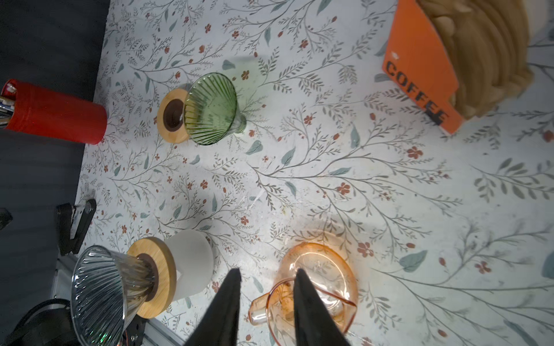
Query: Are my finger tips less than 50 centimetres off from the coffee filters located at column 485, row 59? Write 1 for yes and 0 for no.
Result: 1
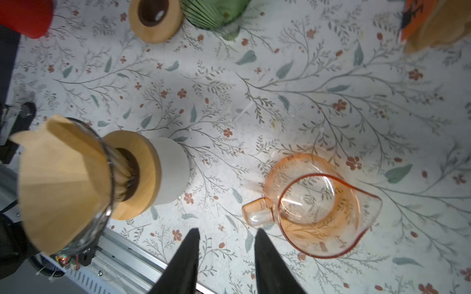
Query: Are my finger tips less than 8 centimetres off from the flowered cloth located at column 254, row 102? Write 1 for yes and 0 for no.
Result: 0
